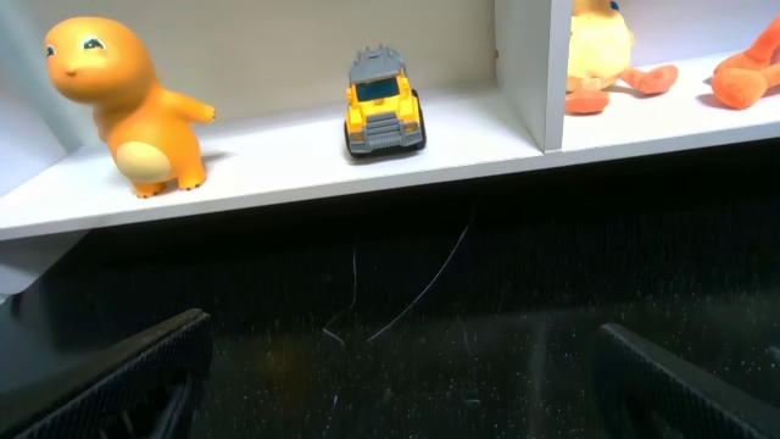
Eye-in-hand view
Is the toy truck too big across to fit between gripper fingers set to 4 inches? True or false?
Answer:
false
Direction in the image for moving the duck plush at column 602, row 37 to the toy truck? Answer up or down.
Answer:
down
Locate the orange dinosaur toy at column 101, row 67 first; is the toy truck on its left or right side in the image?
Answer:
right
